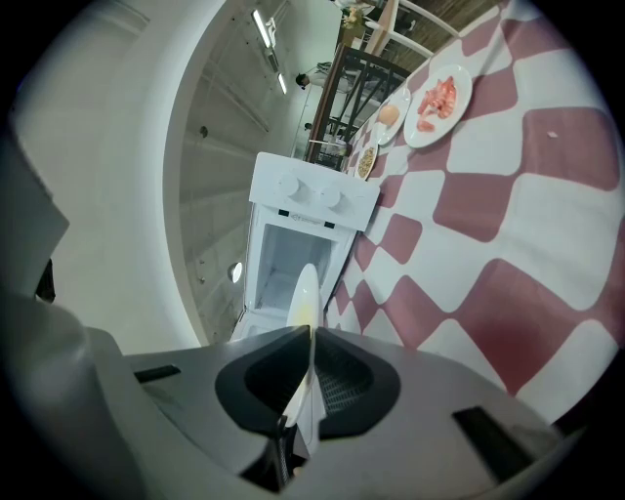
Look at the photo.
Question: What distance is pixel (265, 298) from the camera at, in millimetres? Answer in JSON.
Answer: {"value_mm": 494}

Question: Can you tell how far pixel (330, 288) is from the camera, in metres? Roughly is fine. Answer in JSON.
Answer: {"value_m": 0.39}

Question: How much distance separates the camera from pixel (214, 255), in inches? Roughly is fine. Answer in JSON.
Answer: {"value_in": 127}

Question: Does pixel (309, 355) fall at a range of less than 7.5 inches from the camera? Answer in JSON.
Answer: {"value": true}

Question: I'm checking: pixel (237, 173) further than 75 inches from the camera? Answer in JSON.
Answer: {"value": true}

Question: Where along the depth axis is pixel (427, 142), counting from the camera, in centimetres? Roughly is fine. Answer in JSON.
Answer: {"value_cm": 14}

